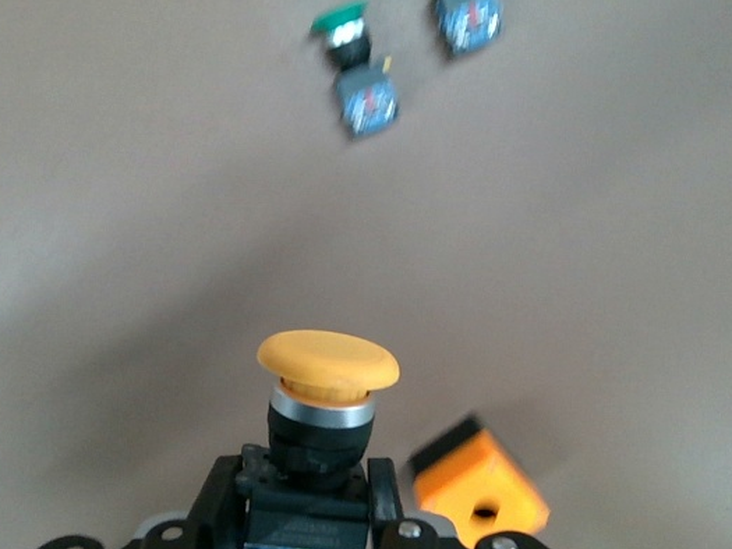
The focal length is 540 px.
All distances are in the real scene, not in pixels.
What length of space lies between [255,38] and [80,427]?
343 millimetres

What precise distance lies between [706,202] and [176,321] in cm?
41.8

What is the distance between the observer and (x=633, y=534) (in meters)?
0.51

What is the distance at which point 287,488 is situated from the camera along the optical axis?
0.460 ft

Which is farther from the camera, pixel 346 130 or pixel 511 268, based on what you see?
pixel 511 268

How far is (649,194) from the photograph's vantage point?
41.5cm

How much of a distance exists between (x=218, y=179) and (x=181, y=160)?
2.8 cm

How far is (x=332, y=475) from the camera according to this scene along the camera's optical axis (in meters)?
0.14

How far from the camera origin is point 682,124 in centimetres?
40.1

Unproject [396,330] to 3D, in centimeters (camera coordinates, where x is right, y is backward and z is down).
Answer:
(2.4, -43.4, 4.6)

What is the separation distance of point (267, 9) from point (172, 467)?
1.226 feet

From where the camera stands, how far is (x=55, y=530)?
18.40 inches

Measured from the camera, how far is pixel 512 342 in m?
0.44

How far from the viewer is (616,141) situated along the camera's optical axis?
0.40m

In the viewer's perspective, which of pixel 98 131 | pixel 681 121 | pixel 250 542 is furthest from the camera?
pixel 681 121

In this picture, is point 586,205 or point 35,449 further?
point 35,449

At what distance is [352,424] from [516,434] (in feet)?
1.22

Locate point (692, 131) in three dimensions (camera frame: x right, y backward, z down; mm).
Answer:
(236, -403, -104)

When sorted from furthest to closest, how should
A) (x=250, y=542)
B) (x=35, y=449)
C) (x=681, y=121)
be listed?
(x=35, y=449) → (x=681, y=121) → (x=250, y=542)

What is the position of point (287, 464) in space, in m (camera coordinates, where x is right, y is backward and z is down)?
(-0.021, -0.139, 0.050)

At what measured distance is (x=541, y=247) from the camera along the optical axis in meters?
0.42

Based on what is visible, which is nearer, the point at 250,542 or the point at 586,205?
the point at 250,542

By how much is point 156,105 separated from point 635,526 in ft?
1.81
